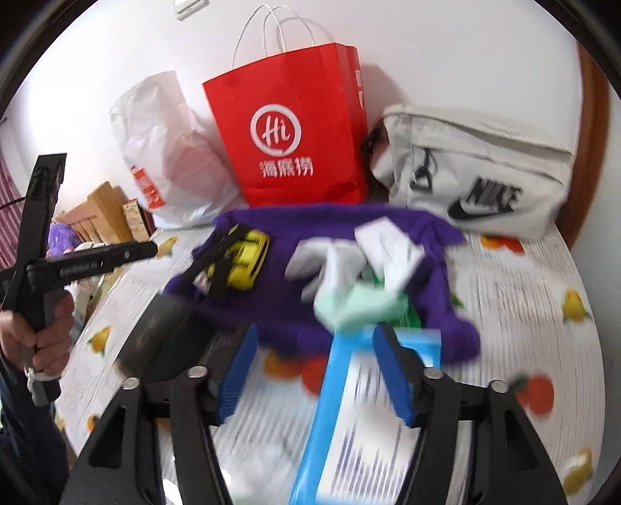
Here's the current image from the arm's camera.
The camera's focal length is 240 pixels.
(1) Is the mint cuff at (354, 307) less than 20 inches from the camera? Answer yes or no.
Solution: Yes
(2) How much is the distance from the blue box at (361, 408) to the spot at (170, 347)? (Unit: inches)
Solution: Approx. 7.7 inches
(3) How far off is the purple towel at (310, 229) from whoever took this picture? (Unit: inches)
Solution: Approx. 14.6 inches
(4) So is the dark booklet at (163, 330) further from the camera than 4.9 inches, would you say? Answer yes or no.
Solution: Yes
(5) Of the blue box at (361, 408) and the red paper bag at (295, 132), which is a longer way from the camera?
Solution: The red paper bag
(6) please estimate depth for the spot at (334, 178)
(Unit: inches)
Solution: Approx. 13.7 inches
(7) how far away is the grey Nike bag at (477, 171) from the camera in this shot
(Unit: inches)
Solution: Approx. 9.7 inches
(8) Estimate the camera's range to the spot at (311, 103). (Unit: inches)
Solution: Approx. 10.7 inches
